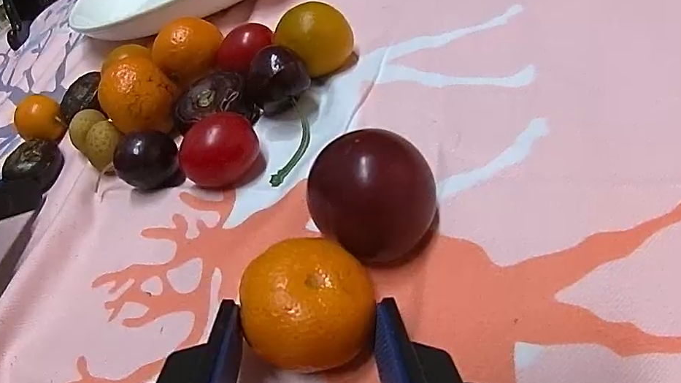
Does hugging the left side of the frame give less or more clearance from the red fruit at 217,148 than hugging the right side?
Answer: less
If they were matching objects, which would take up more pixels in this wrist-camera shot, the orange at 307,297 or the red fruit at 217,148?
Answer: the orange
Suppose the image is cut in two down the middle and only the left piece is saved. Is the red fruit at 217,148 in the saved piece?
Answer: yes
